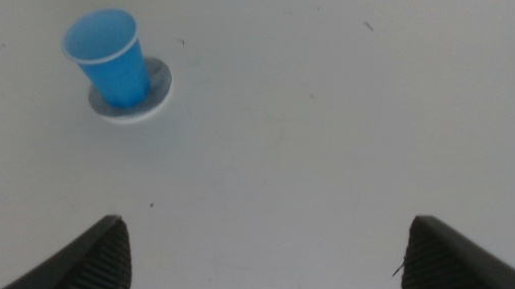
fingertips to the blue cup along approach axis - 32.9cm
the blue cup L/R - left
